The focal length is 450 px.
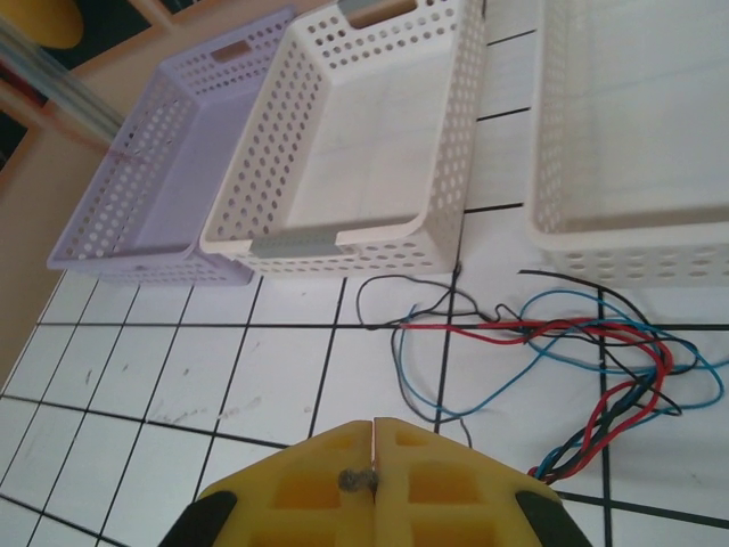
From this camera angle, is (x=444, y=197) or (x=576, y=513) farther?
(x=444, y=197)

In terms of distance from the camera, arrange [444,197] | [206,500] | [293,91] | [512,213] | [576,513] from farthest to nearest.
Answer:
[293,91]
[512,213]
[444,197]
[576,513]
[206,500]

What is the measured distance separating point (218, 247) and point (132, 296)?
0.245 meters

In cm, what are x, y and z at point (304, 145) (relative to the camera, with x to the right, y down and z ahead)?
(-6.5, -14.6, 49.4)

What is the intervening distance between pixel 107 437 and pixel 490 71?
52.1cm

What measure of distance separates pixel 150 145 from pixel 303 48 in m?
0.265

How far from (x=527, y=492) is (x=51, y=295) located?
74.9 cm

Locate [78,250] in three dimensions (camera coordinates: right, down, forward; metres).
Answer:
(-0.342, -0.034, 0.534)

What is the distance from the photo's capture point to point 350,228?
0.418 meters

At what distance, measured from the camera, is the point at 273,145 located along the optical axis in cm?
45.7

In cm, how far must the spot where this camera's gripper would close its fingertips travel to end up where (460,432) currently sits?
21.6

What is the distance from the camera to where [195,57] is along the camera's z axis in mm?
606

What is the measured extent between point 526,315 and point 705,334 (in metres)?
0.098

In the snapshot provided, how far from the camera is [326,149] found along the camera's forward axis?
1.601ft

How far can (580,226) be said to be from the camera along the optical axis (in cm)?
31.1

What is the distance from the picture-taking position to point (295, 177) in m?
0.479

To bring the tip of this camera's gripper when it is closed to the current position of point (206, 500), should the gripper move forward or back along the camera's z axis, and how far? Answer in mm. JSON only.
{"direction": "back", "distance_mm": 31}

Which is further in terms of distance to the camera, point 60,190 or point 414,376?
point 60,190

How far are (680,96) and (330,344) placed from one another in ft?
1.046

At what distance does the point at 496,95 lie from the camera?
409 mm

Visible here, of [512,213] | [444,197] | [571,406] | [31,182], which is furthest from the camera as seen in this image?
[31,182]

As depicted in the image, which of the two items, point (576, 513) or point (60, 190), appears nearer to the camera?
point (576, 513)

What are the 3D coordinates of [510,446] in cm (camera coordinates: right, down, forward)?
(8.9, 10.2, 27.2)

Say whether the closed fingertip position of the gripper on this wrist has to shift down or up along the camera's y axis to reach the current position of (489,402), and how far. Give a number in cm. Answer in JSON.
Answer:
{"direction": "down", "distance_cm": 4.6}

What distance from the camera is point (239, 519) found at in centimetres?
5.8

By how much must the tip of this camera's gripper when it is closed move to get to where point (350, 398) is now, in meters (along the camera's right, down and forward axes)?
(-0.013, 0.056, 0.246)

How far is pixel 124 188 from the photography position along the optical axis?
1.915 ft
